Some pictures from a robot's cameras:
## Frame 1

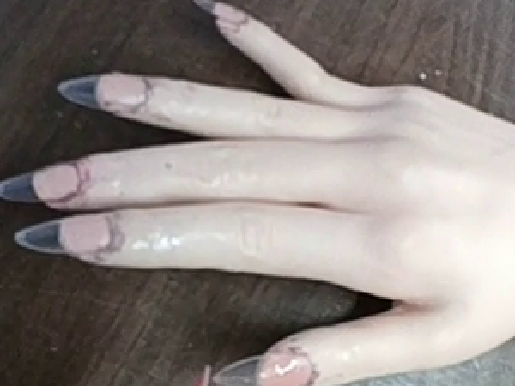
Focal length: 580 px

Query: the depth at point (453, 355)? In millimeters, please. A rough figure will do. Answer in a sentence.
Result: From where the picture was taken, point (453, 355) is about 160 mm away.
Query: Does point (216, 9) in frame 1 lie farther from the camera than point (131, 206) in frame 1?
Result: Yes.
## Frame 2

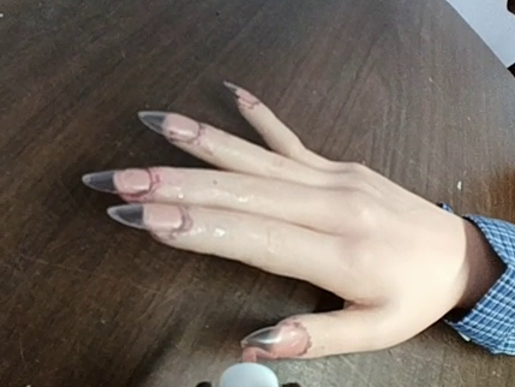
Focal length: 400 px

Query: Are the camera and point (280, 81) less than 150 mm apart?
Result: No.
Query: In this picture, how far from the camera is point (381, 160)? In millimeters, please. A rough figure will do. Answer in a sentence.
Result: Point (381, 160) sits 236 mm from the camera.
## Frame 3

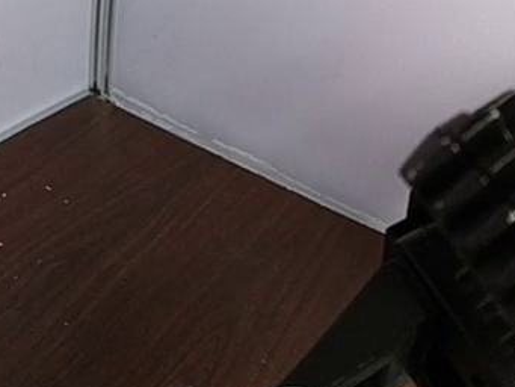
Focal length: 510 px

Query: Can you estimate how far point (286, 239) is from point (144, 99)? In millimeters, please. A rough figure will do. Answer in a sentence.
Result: A straight line from point (144, 99) to point (286, 239) would be 379 mm long.
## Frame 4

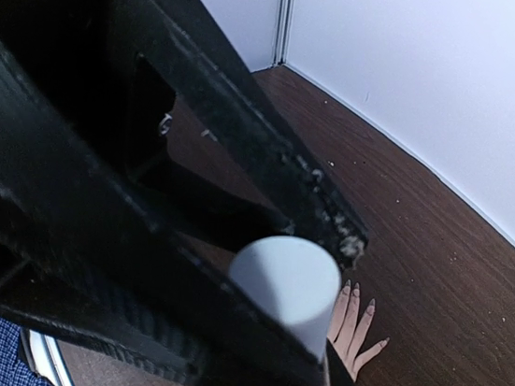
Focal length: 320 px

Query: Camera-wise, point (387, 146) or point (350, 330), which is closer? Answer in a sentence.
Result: In this photo, of point (387, 146) and point (350, 330), the one closer to the camera is point (350, 330).
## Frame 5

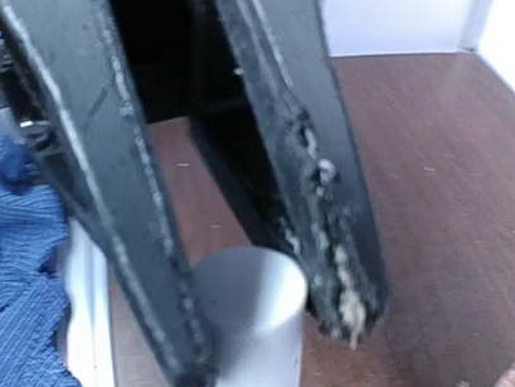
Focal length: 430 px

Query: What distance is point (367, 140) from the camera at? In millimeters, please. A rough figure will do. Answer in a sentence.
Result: Seen from the camera, point (367, 140) lies at a depth of 565 mm.
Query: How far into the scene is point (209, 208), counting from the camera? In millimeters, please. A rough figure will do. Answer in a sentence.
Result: Along the camera's viewing axis, point (209, 208) is 480 mm out.
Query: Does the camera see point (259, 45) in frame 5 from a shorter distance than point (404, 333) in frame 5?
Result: Yes.
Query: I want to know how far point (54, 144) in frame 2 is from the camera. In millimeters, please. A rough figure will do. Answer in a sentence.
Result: From the lens, point (54, 144) in frame 2 is about 138 mm away.
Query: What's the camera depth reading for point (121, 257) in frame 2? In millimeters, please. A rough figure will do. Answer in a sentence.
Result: Point (121, 257) in frame 2 lies at roughly 135 mm from the camera.
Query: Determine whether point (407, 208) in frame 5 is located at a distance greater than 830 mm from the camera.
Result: No.
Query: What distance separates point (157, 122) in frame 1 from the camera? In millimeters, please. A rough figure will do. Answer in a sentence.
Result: Relative to the camera, point (157, 122) in frame 1 sits at a depth of 150 mm.
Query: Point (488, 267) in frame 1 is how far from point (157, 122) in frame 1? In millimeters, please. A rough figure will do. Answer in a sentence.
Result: From point (157, 122) in frame 1 to point (488, 267) in frame 1 it is 101 mm.
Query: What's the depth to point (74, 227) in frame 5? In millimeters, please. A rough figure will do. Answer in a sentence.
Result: The camera is separated from point (74, 227) in frame 5 by 455 mm.
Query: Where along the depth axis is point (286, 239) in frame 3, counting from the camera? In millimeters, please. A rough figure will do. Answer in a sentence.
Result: The estimated depth of point (286, 239) in frame 3 from the camera is 636 mm.
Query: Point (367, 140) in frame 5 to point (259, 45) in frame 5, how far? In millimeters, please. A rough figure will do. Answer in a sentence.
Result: Measured in 3D, the distance from point (367, 140) in frame 5 to point (259, 45) in frame 5 is 540 mm.
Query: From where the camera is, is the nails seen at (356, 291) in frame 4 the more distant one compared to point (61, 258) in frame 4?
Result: Yes.
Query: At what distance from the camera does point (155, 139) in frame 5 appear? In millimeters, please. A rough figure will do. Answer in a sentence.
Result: The distance from the camera to point (155, 139) in frame 5 comes out to 553 mm.
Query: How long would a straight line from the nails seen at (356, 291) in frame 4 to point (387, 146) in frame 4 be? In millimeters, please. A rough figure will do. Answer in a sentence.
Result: The segment joining the nails seen at (356, 291) in frame 4 and point (387, 146) in frame 4 has a length of 364 mm.
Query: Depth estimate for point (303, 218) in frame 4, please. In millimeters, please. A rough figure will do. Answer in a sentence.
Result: The distance from the camera to point (303, 218) in frame 4 comes out to 59 mm.
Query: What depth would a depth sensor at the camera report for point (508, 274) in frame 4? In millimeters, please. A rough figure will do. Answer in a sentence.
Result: The range from the camera to point (508, 274) in frame 4 is 426 mm.
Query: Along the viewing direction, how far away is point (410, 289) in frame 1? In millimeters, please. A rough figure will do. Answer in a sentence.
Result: The distance from the camera to point (410, 289) in frame 1 is 153 mm.
